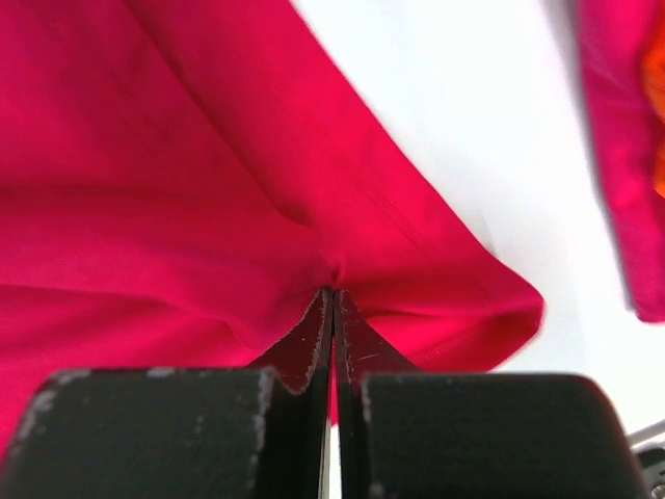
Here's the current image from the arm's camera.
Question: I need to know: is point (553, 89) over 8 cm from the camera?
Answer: yep

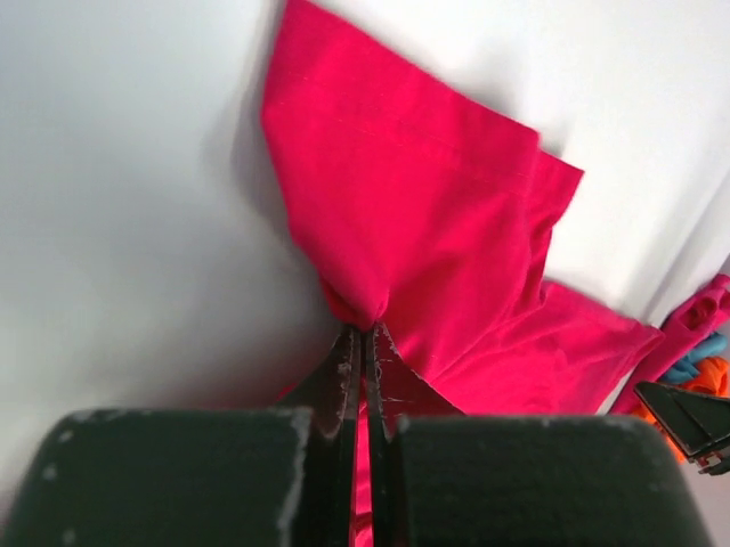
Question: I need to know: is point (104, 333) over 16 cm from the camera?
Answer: nope

